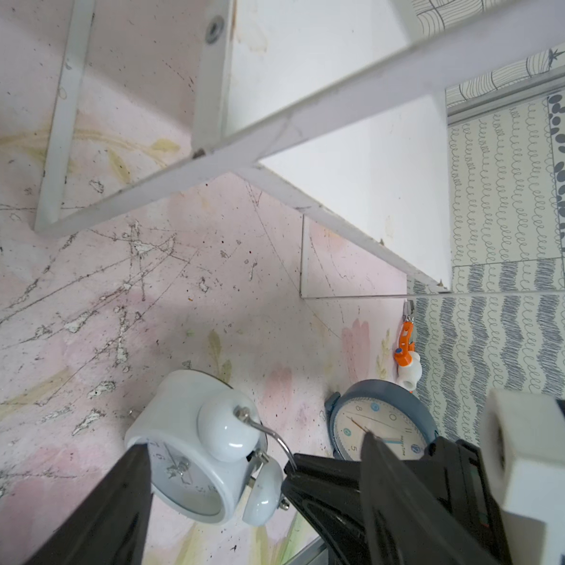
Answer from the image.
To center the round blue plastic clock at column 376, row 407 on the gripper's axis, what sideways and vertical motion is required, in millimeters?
Move 143 mm to the right and 215 mm down.

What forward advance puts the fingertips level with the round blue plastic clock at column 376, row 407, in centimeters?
It's 21.7 cm.

